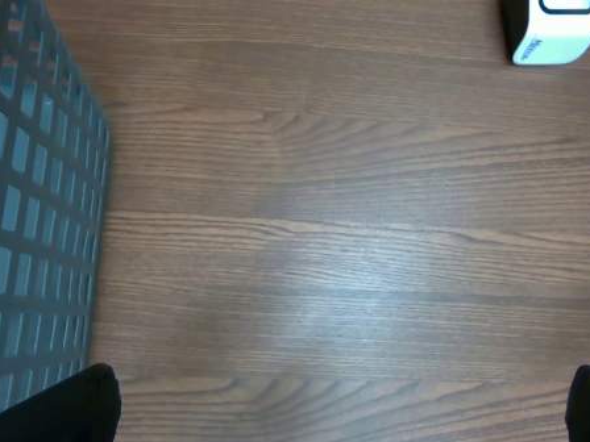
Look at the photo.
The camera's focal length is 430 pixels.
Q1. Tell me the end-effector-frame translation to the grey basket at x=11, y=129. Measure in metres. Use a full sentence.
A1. The hand-frame displacement from the fingertips to the grey basket is 0.189 m left, 0.021 m up and 0.177 m forward.

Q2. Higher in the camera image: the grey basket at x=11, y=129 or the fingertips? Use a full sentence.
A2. The grey basket at x=11, y=129 is higher in the camera image.

